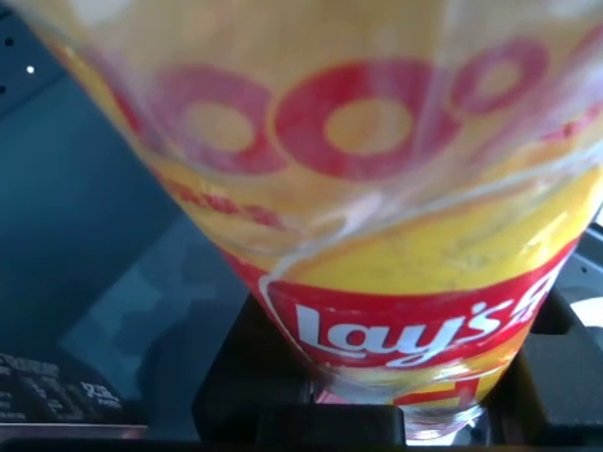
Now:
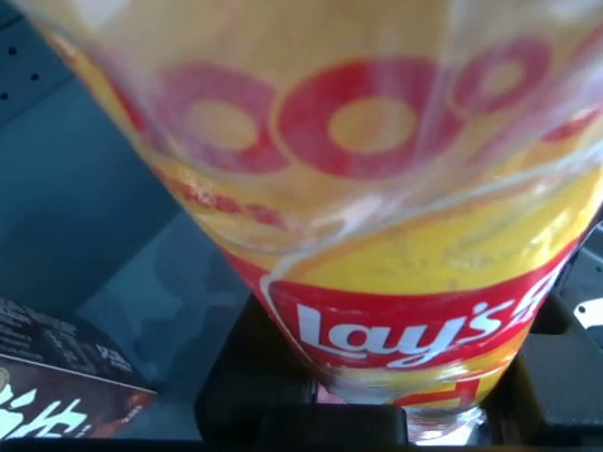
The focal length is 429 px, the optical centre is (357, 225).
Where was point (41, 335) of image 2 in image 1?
[22, 387]
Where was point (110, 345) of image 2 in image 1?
[96, 380]
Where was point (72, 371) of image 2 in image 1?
[58, 424]
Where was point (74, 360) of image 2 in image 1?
[60, 409]
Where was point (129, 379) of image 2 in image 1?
[119, 418]
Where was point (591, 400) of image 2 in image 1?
on the gripper
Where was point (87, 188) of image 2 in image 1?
[64, 211]
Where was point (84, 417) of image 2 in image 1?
out of view
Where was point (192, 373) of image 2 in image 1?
[182, 402]
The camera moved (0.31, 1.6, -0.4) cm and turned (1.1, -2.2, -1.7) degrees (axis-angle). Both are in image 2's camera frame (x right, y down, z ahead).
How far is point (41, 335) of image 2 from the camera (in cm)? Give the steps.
Match in image 1: (22, 387)
Lens distortion: small
With the camera's turn undone = (22, 387) rotated by (-1.1, 2.2, 1.7) degrees = (41, 382)
Disparity in y = 382 - 335 = 47 px
Pixels from centre = 382 - 225 = 157 px
Depth = (focal length · move down - pixels from centre · move ahead) / disparity = (429 · 1.6 - 157 · (-0.4)) / 47 = (686.4 - (-62.8)) / 47 = 749.2 / 47 = 15.9 cm
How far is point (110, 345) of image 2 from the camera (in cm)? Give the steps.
Match in image 1: (96, 380)
Lens distortion: small
With the camera's turn undone = (96, 380) rotated by (-1.1, 2.2, 1.7) degrees = (112, 378)
Disparity in y = 378 - 345 = 33 px
Pixels from centre = 378 - 225 = 153 px
Depth = (focal length · move down - pixels from centre · move ahead) / disparity = (429 · 1.6 - 153 · (-0.4)) / 33 = (686.4 - (-61.2)) / 33 = 747.6 / 33 = 22.7 cm
